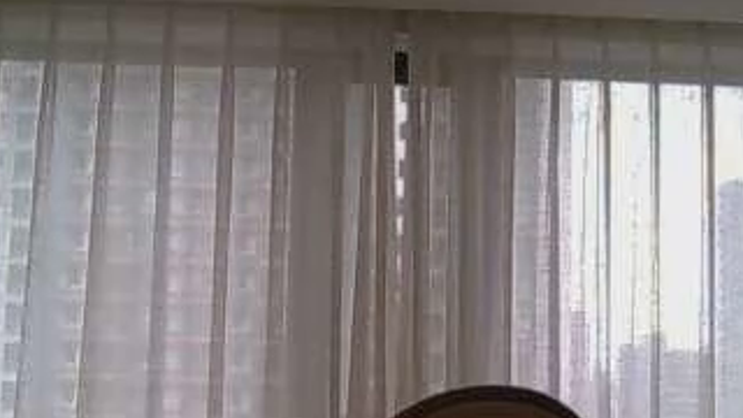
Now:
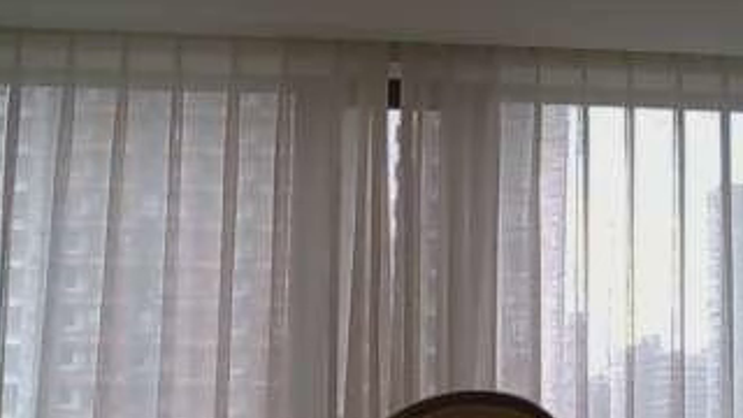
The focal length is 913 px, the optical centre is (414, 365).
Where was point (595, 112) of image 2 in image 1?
[617, 88]
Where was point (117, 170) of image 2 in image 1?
[103, 154]
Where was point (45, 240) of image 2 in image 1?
[25, 227]
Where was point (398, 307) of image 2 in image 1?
[405, 298]
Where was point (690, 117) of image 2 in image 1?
[720, 94]
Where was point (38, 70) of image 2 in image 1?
[18, 44]
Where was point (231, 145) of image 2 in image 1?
[226, 125]
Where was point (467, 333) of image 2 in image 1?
[480, 325]
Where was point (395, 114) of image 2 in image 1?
[403, 91]
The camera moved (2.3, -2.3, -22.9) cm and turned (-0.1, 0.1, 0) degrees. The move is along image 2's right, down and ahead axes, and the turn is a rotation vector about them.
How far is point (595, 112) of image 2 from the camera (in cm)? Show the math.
In image 1: (617, 88)
Lens distortion: small
Corrected for the turn = (617, 88) rotated by (0.1, -0.1, 0) degrees = (615, 86)
Disparity in y = 86 - 112 = -26 px
Pixels from centre = 86 - 365 = -279 px
Depth = (focal length · move down - pixels from centre · move ahead) / disparity = (913 · (-2.3) - (-279) · (-22.9)) / (-26) = (-2099.9 - 6389.1) / (-26) = -8489 / (-26) = 326.5 cm
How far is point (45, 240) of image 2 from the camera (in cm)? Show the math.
In image 1: (25, 227)
Lens distortion: small
Corrected for the turn = (25, 227) rotated by (0.1, -0.1, 0) degrees = (23, 225)
Disparity in x = 23 - 45 = -22 px
Pixels from centre = 23 - 414 = -391 px
Depth = (focal length · move right - pixels from centre · move ahead) / disparity = (913 · 2.3 - (-391) · (-22.9)) / (-22) = (2099.9 - 8953.9) / (-22) = -6854 / (-22) = 311.5 cm
